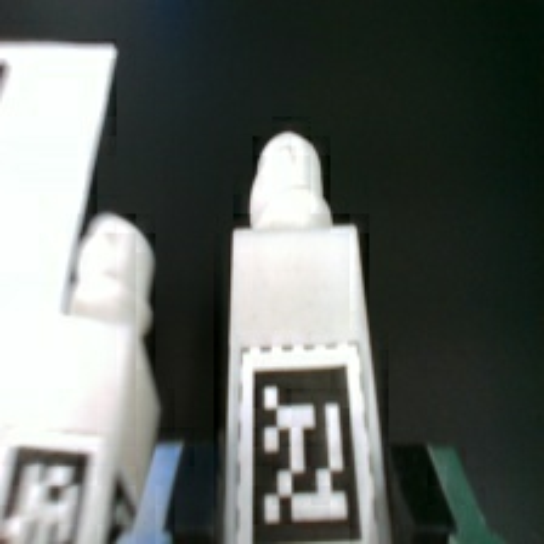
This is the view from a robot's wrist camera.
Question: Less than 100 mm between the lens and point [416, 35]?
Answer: No

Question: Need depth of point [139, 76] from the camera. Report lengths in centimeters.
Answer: 18.6 cm

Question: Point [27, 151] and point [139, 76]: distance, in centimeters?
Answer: 5.2 cm

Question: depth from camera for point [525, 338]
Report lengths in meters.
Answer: 0.141 m

